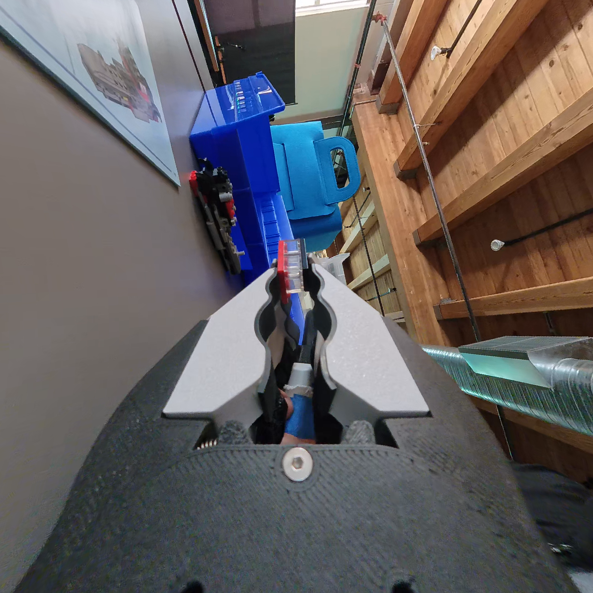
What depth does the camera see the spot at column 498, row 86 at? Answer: 2539 mm
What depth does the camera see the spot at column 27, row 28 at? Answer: 76 mm
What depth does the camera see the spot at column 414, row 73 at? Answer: 3749 mm
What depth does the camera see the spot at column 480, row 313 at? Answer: 2966 mm
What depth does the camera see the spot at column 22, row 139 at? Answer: 70 mm
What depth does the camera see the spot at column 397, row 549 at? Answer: 40 mm
